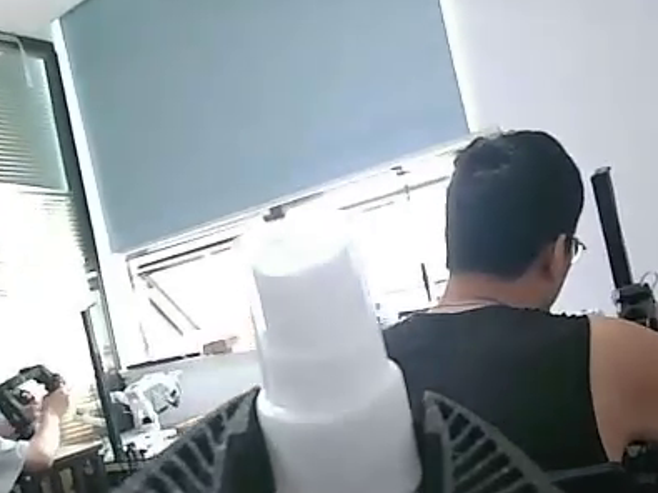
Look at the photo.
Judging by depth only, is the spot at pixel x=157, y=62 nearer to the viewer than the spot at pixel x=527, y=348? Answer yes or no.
No

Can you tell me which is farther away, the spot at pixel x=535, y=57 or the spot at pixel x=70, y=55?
The spot at pixel x=70, y=55

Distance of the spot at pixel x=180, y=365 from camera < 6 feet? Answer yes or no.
No

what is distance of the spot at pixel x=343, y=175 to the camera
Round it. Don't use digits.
Nine feet

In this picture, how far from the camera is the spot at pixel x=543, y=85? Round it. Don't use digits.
Eight feet

